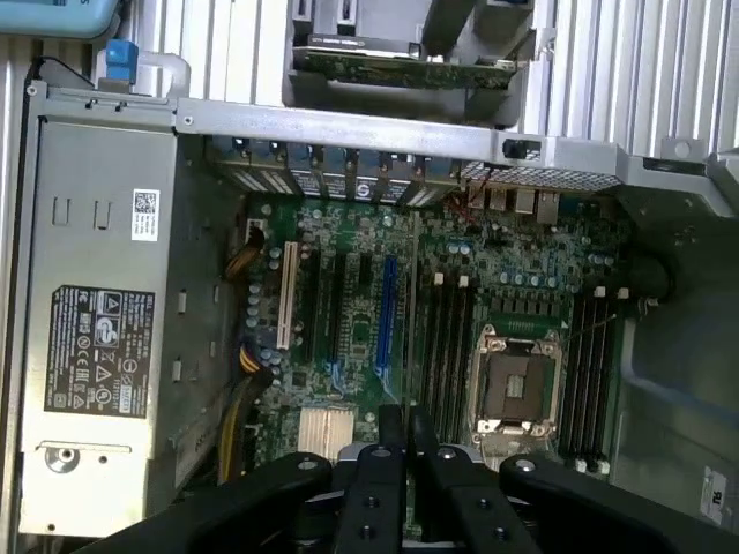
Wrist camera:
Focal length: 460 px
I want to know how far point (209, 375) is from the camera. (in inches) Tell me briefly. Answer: The depth is 12.4 inches.
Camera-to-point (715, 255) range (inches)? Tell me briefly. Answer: Approximately 11.8 inches.
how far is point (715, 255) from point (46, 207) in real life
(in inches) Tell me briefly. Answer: I'd say 15.7 inches.
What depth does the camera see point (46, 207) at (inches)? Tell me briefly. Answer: It's 8.7 inches away.
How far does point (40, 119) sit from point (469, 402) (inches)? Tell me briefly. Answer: ~13.6 inches
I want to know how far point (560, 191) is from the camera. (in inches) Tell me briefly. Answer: About 13.9 inches from the camera.
